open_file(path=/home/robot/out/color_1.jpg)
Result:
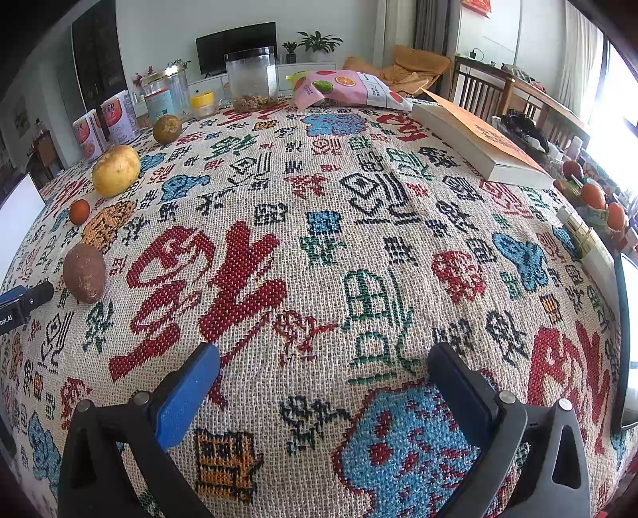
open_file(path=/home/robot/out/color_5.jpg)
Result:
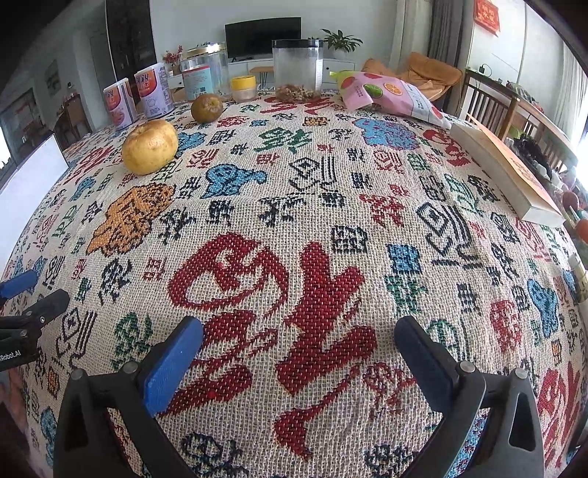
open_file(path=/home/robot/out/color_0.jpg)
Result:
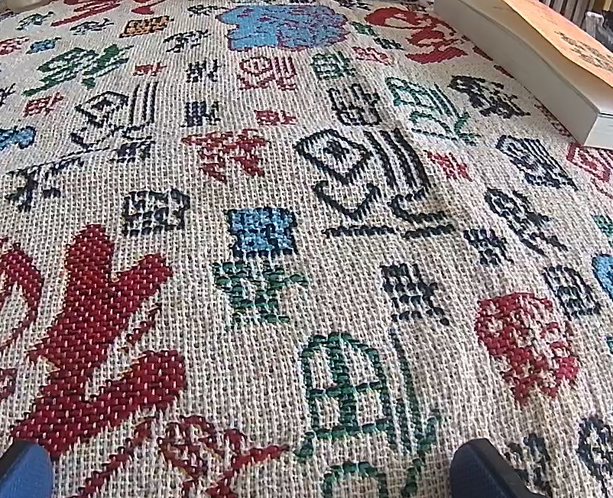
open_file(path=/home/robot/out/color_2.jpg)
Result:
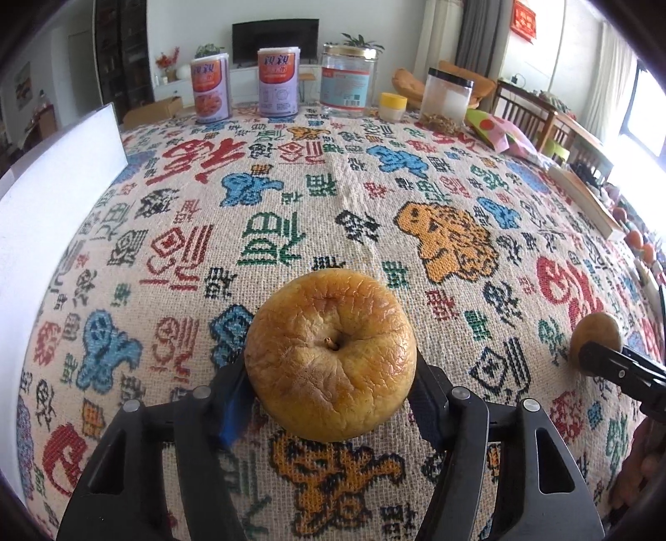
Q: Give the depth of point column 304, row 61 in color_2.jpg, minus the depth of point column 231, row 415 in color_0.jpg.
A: 184.4 centimeters.
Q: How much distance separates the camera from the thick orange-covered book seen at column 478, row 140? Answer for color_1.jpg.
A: Roughly 21.5 centimeters.
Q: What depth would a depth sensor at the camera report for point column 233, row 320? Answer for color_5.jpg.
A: Roughly 11.3 centimeters.
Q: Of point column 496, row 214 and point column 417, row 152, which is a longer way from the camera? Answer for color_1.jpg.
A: Point column 417, row 152.
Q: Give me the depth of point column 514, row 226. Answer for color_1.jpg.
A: Roughly 16.7 centimeters.
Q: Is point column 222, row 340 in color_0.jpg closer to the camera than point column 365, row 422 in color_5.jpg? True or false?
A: False.
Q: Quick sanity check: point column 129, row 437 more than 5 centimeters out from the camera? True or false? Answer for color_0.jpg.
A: True.
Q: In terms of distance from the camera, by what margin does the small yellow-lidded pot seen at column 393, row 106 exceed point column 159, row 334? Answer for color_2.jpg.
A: Roughly 23.1 centimeters.
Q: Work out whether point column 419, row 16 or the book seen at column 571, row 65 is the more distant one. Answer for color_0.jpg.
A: Point column 419, row 16.
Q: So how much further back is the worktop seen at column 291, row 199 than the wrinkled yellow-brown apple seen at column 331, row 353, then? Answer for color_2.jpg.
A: Roughly 12.9 centimeters.
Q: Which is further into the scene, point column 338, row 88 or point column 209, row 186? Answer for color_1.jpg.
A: Point column 338, row 88.
